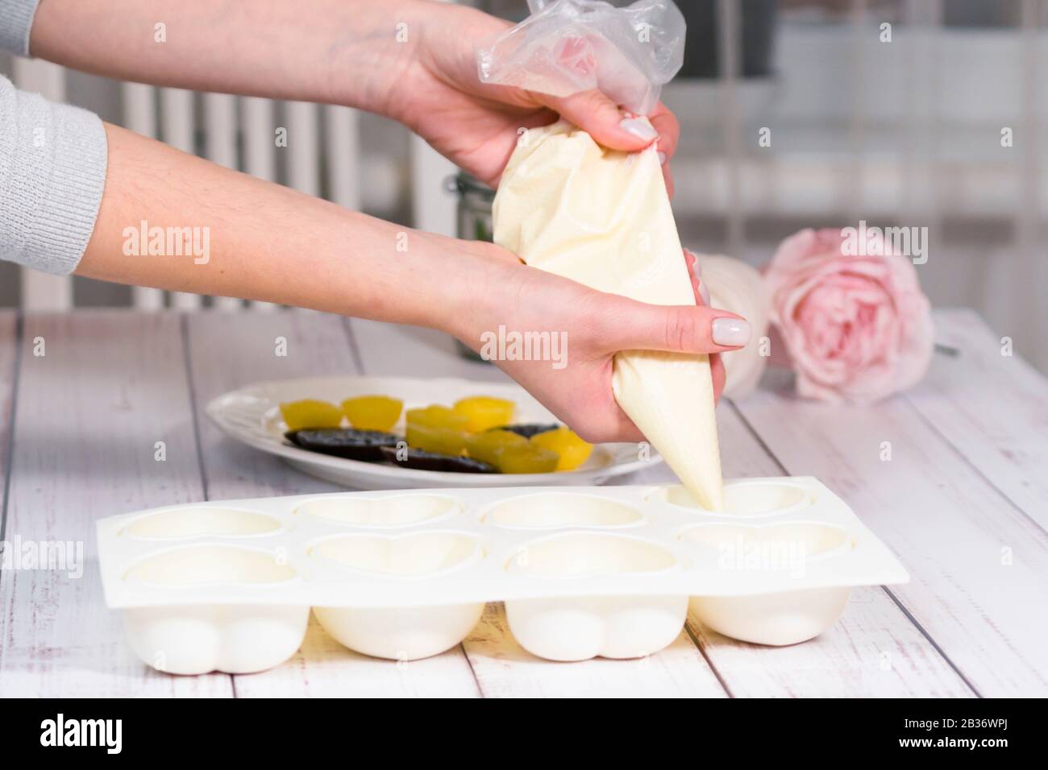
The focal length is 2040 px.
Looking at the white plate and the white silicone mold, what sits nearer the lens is the white silicone mold.
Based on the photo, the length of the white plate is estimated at 21.7 cm.
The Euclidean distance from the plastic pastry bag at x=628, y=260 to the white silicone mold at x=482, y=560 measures 16.5 cm.
